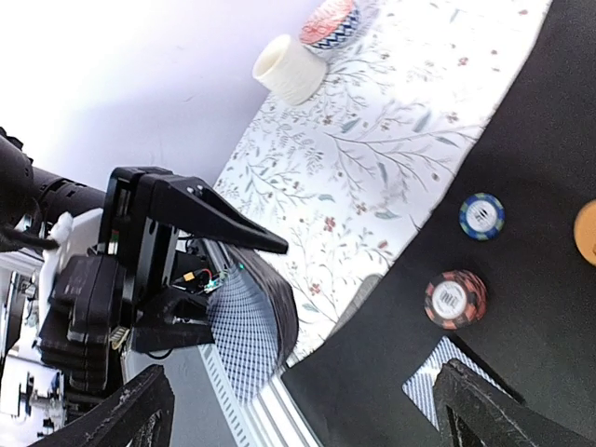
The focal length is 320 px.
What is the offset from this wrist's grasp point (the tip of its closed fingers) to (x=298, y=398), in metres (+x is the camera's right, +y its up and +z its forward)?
(-0.003, -0.123, 0.189)

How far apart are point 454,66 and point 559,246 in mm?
229

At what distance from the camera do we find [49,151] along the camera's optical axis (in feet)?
1.67

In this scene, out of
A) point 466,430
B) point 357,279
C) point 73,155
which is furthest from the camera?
point 73,155

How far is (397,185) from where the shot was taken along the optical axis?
317mm

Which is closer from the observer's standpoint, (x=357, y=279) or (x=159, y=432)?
(x=159, y=432)

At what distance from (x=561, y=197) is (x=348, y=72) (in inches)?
13.85

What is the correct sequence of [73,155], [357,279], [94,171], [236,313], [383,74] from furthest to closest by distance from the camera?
[94,171] > [73,155] > [383,74] > [357,279] > [236,313]

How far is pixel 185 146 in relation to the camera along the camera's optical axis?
2.132 ft

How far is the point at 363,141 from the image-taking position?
0.37 metres

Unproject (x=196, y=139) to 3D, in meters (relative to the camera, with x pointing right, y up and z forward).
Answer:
(-0.226, 0.180, 0.652)

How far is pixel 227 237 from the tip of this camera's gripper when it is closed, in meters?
0.09

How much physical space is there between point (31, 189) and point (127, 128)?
505 millimetres

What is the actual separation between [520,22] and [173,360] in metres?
0.76

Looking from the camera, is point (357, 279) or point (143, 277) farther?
point (357, 279)

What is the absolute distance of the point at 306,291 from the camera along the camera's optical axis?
362mm

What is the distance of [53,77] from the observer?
444 mm

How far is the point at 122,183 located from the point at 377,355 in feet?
0.81

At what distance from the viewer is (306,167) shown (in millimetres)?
438

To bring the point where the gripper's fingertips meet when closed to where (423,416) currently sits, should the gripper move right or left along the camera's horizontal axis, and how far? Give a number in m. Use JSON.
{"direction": "right", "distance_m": 0.099}

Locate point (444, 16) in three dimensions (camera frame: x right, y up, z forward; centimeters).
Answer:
(19.3, 27.3, 33.1)

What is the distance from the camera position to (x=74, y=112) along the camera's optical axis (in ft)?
1.65

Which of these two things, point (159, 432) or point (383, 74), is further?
point (383, 74)

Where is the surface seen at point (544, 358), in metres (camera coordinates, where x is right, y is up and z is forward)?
(0.174, -0.097, 0.164)

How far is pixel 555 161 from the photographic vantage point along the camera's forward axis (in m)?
0.20

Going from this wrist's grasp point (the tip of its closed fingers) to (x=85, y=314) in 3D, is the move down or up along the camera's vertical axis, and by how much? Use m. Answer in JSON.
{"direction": "up", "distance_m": 0.024}

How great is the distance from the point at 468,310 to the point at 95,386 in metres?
0.22
